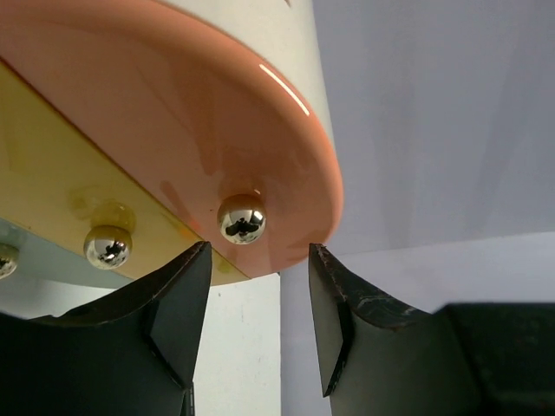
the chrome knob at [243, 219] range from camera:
154 millimeters
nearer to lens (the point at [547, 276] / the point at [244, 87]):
The point at [244, 87]
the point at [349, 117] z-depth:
575 millimeters
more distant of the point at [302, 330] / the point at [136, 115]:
The point at [302, 330]
